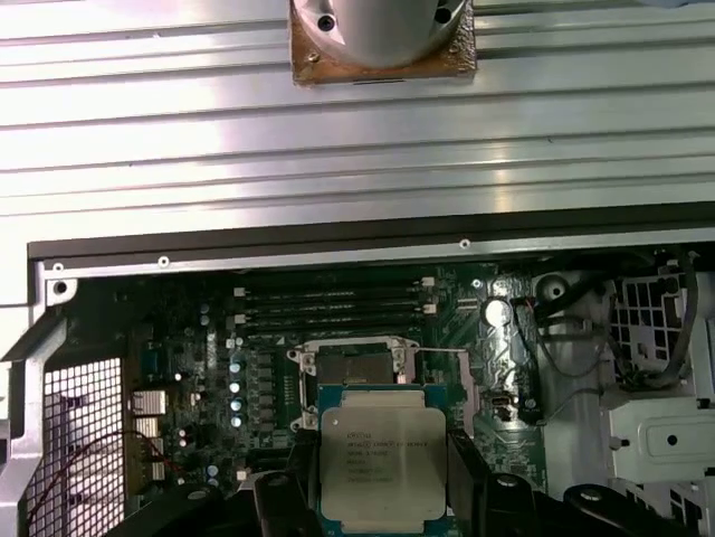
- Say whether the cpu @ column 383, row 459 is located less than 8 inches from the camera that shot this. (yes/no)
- Yes.
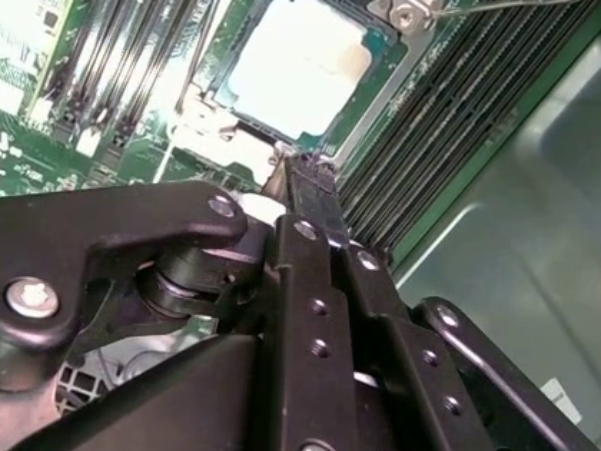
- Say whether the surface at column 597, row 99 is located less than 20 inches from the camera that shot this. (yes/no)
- Yes.
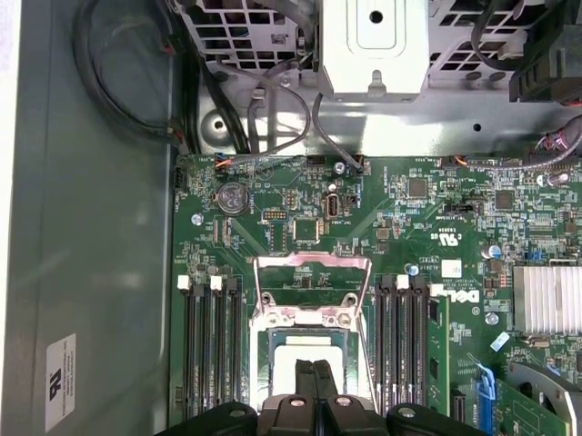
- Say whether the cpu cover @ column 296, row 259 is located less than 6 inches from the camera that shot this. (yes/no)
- No.
